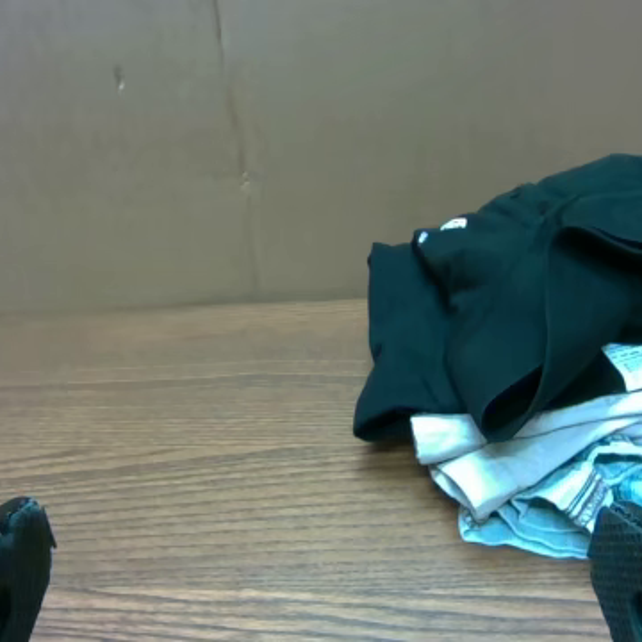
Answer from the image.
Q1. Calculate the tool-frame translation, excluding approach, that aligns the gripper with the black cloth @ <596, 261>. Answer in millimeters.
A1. It's 141 mm right and 25 mm down.

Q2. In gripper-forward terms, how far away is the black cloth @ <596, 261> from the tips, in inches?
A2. 8.3 in along the approach axis.

